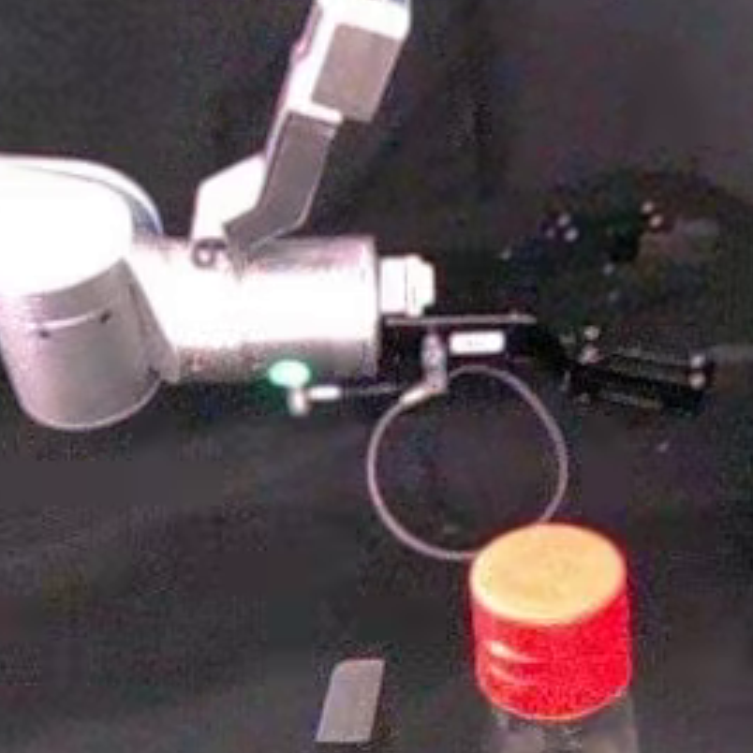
> Looking at the picture, what's the actual width of the red cap @ column 546, row 588?
A: 1.1 inches B: 0.7 inches
A
> What distance separates the red cap @ column 546, row 588 from the camera?
A: 3.9 inches B: 8.0 inches C: 5.6 inches D: 11.4 inches
B
